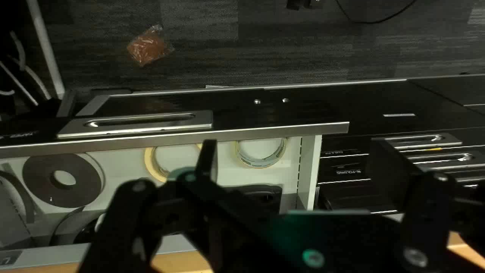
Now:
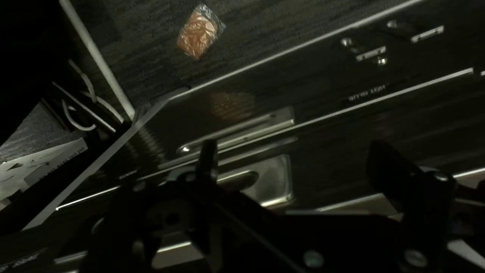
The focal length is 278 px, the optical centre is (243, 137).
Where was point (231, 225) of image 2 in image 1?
on the gripper
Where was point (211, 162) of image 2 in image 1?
on the gripper
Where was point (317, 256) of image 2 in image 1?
on the gripper
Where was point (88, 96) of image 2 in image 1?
[16, 62]
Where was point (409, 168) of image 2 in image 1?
on the gripper
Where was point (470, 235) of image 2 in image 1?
on the gripper
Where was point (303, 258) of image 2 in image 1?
on the gripper
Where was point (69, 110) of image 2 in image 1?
out of view
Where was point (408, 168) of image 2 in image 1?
on the gripper
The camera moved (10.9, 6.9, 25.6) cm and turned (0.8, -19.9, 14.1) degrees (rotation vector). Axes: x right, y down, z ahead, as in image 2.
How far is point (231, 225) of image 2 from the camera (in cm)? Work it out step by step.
Match in image 1: it moves with the camera, so can't triangulate
Estimated depth ≈ 8.7 cm
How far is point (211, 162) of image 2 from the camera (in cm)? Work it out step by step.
Match in image 1: it moves with the camera, so can't triangulate
Estimated depth ≈ 13.2 cm
